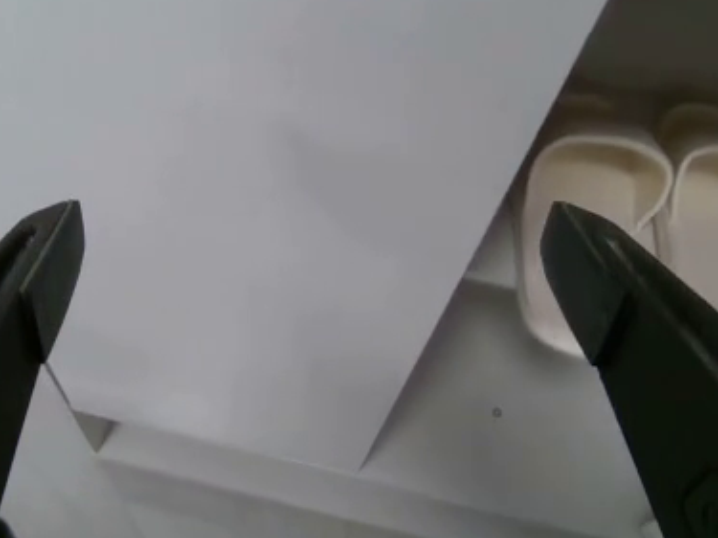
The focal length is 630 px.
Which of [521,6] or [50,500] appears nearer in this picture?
[521,6]

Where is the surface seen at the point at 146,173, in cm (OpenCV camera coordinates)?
(-10.9, -4.9, 30.9)

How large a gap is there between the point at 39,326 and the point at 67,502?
673 mm

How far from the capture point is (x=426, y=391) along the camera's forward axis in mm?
643

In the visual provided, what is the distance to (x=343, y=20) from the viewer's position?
9.18 inches

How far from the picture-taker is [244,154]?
0.29m

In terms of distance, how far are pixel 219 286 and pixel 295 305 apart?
0.05 m

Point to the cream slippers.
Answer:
(669,228)

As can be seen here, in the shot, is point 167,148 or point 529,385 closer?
point 167,148

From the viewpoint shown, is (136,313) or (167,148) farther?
(136,313)

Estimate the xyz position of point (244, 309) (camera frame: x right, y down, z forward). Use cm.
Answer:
(-7.5, 2.6, 40.2)

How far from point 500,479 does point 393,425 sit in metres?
0.11

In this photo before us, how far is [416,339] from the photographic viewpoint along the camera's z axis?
0.40 m

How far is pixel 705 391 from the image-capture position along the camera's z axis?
0.10m

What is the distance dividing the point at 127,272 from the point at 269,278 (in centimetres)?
9.3

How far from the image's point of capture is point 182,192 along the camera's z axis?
31.9 cm

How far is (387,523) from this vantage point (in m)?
0.72

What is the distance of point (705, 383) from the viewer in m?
0.10
